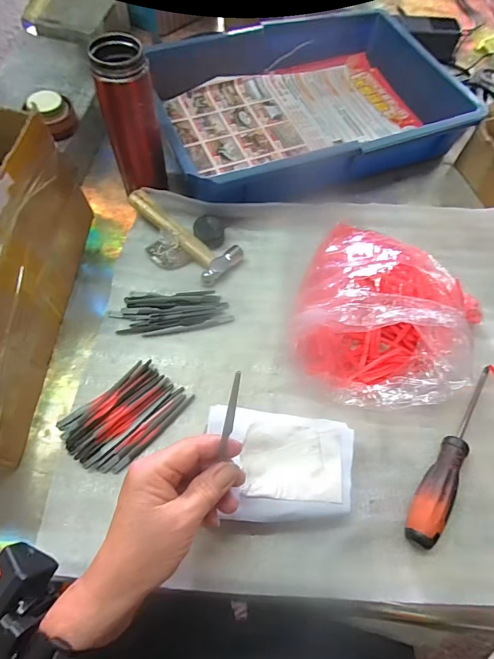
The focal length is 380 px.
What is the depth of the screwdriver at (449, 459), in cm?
37.9
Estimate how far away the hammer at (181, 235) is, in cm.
47.3
